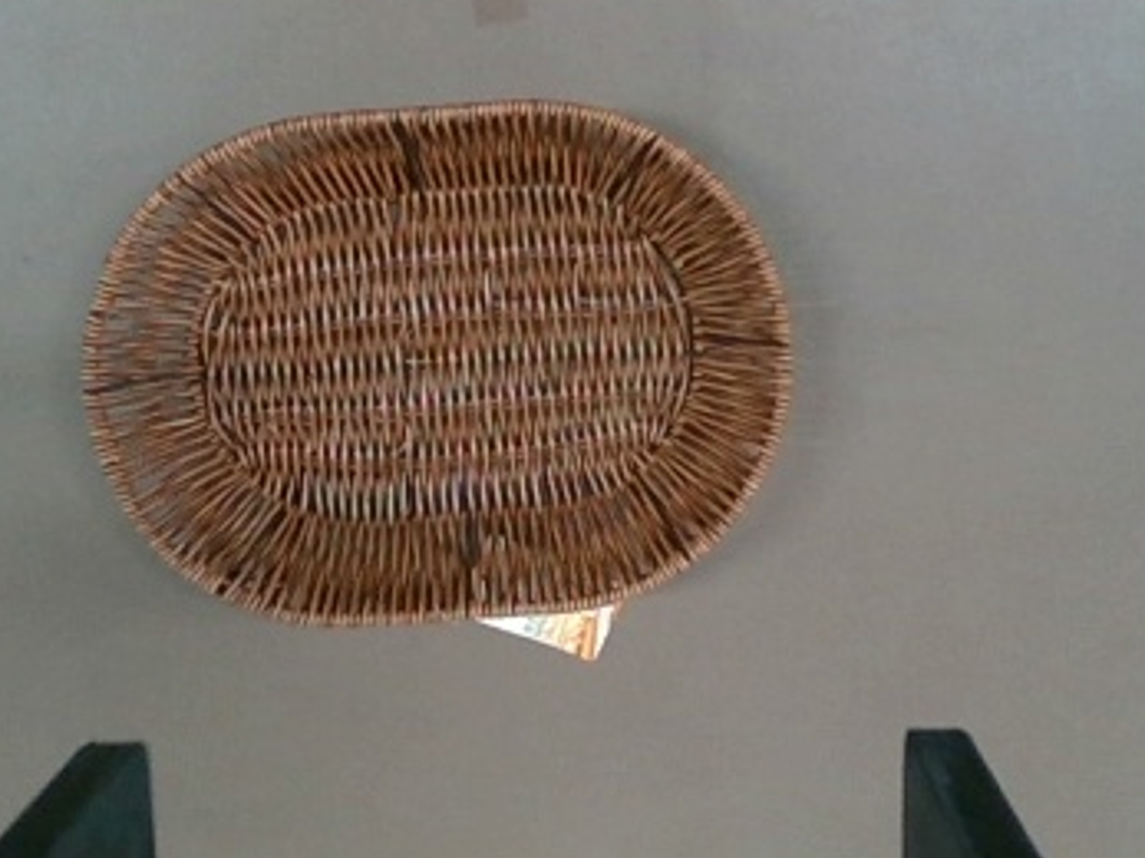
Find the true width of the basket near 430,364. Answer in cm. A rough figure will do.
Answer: Around 30 cm.
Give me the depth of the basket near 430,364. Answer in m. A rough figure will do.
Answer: Around 0.57 m.
